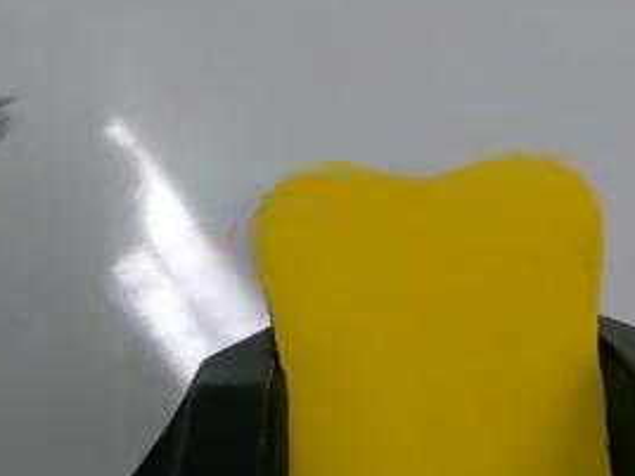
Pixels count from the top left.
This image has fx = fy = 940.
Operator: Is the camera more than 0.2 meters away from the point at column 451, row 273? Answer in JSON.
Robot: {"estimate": false}
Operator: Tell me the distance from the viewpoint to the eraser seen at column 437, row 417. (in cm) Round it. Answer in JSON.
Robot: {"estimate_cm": 8}
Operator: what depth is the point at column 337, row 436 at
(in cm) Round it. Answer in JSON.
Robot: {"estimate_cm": 8}
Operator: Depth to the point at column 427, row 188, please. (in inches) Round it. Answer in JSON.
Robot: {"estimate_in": 4}
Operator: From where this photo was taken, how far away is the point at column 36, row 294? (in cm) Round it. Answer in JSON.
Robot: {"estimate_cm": 13}
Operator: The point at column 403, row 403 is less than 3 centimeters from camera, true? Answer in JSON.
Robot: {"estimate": false}
